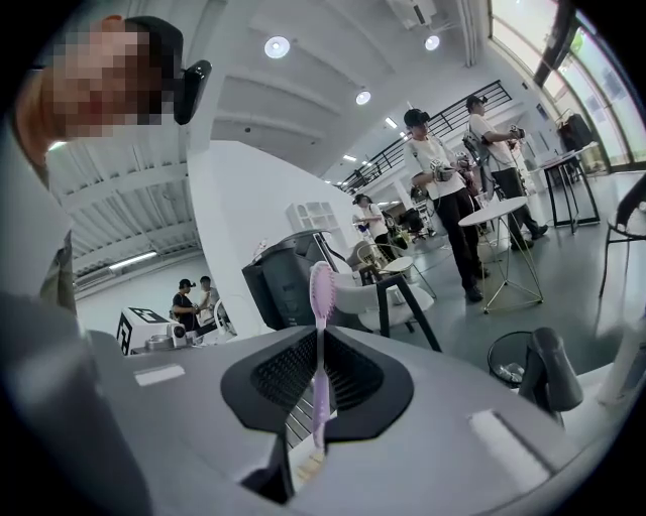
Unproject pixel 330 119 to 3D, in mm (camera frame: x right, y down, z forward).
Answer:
(256, -4953, 4538)

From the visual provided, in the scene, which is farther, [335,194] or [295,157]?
[295,157]

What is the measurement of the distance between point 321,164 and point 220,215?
634.8cm

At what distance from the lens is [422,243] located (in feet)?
12.21

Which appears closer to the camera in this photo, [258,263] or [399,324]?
[399,324]

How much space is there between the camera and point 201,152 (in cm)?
112.9

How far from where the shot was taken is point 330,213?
10.331 ft

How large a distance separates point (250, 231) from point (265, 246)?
43.64 inches

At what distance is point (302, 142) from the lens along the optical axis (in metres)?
5.26

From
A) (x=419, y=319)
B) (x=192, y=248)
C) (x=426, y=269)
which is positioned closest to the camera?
(x=419, y=319)

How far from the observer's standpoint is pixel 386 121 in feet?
15.19

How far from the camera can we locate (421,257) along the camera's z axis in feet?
8.78

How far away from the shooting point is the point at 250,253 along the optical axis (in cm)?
205.9

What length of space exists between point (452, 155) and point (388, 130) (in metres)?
6.14

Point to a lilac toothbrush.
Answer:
(320, 344)

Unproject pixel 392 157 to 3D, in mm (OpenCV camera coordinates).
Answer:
(2420, -3400, 4607)

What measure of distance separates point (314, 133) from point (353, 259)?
18.882 feet

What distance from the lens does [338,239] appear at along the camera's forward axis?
3132mm
